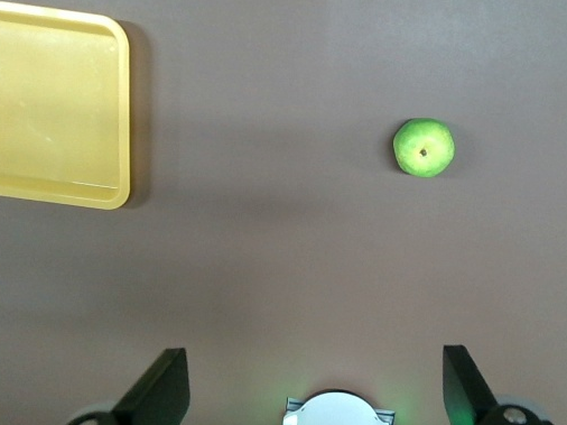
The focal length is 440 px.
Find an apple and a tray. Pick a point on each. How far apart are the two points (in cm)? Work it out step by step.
Apple: pixel (423, 147), depth ~ 54.7 cm
Tray: pixel (95, 193), depth ~ 62.9 cm
Difference across the image ~ 46.5 cm
Depth difference = 62.9 - 54.7 = 8.2 cm
Straight-line distance = sqrt(difference across the image**2 + depth difference**2) = sqrt(46.5**2 + 8.2**2) = 47.2 cm
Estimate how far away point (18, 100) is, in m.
0.609
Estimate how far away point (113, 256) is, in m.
0.677
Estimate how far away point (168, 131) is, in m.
0.617
